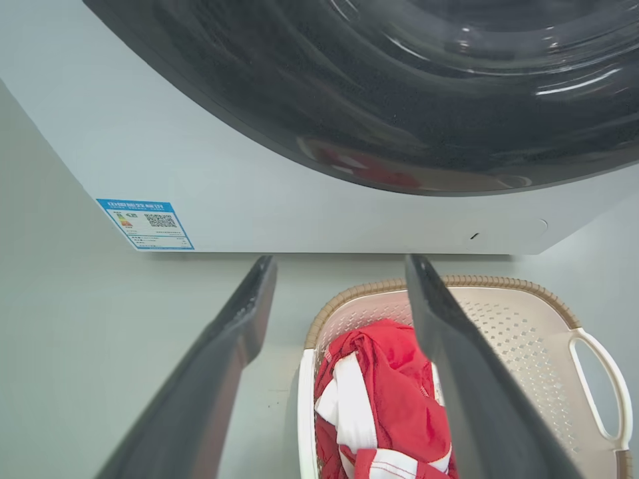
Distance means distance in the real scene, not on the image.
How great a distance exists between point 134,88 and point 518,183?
0.302 m

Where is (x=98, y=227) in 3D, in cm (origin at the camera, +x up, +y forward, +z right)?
(1.6, 46.4, -30.6)

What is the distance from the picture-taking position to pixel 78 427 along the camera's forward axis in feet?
1.129

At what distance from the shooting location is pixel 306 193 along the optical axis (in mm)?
336

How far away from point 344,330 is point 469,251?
0.245 meters

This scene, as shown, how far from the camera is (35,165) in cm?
49.7

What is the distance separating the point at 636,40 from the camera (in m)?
0.198

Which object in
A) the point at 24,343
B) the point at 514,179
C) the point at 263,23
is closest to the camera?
the point at 263,23

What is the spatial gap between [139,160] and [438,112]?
250 mm

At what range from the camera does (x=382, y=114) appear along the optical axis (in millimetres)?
229

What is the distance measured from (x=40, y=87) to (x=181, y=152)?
0.098m

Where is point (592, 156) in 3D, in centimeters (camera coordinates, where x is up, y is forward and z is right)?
(6.7, 24.5, 21.8)

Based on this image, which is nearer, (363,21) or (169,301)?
(363,21)

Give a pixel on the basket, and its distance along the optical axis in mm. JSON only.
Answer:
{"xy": [512, 319], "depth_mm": 367}

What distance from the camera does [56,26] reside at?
0.196 metres

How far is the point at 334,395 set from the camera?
11.80 inches

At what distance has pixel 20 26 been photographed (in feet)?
0.648

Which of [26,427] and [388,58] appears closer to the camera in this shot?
[388,58]
